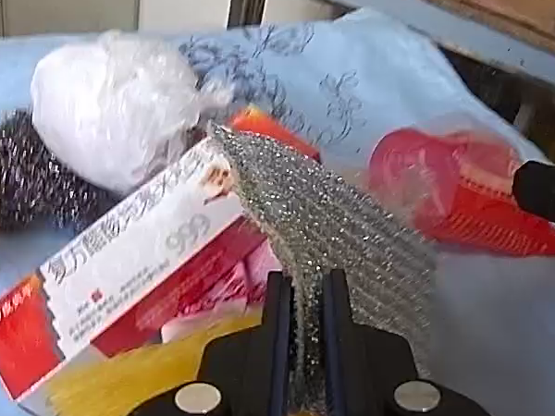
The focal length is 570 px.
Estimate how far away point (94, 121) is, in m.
0.19
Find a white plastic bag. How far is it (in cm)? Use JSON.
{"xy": [118, 104], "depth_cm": 19.2}
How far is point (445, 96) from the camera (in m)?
0.40
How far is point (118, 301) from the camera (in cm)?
17.0
